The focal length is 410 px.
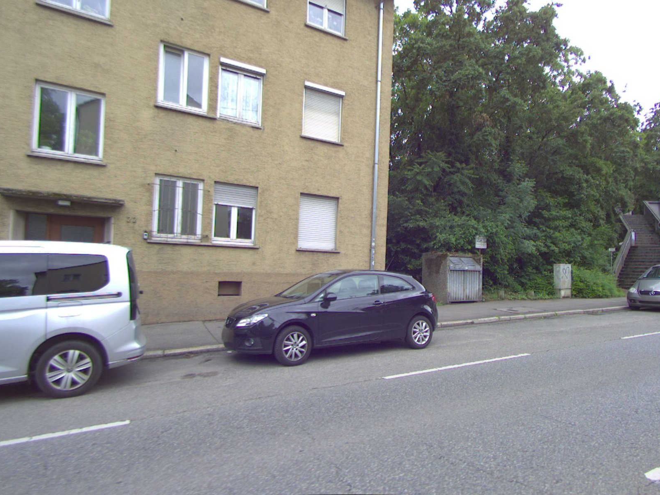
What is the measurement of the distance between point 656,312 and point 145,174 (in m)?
14.2

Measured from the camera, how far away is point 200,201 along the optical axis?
9616mm

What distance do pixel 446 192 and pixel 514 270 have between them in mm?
4369

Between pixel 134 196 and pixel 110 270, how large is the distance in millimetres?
4177

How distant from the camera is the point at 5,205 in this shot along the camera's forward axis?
7.93m

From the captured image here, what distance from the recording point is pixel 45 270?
4886 mm

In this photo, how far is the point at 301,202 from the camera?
10832 mm

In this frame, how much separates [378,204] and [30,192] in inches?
315

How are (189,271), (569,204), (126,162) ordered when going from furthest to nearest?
(569,204)
(189,271)
(126,162)

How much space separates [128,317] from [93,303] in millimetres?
419

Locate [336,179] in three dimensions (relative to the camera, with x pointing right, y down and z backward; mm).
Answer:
(197, -1811, -11218)

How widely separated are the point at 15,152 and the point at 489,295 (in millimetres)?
14094

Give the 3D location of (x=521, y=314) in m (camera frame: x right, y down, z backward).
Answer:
(5.47, 1.84, -11.33)

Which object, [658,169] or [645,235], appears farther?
[658,169]

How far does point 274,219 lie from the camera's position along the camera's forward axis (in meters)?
10.4

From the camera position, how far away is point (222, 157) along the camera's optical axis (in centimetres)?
976

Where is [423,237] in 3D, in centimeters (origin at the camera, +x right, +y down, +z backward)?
(368, -37, -1585)

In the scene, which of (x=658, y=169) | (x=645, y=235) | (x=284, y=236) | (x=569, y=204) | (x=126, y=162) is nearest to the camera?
(x=126, y=162)

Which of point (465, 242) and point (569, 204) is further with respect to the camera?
point (569, 204)

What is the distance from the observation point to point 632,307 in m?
12.9

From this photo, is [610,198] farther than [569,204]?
Yes

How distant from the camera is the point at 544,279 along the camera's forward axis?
1670 cm

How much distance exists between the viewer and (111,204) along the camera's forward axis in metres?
8.67
